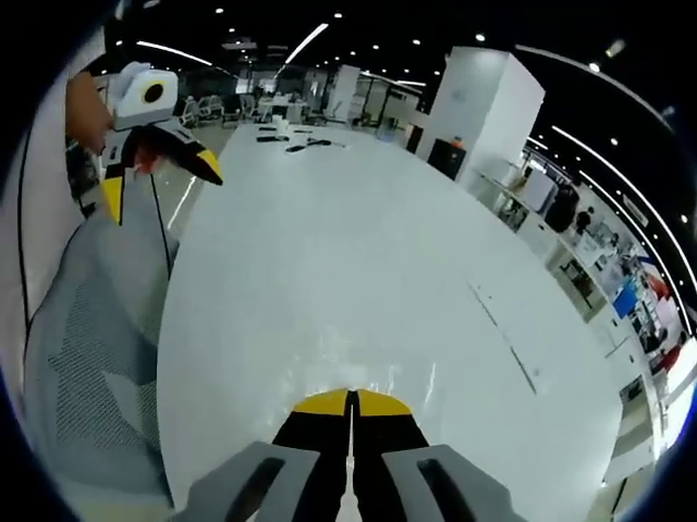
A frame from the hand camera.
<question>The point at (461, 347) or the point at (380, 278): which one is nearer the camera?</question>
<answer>point at (461, 347)</answer>
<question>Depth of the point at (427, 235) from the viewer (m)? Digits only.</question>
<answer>0.567</answer>
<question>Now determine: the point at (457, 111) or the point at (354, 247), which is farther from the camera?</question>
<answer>point at (457, 111)</answer>
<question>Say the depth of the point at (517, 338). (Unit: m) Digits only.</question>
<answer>0.381</answer>
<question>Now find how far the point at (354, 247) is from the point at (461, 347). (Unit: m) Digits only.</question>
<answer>0.274</answer>
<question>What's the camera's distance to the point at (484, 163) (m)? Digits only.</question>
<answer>2.232</answer>
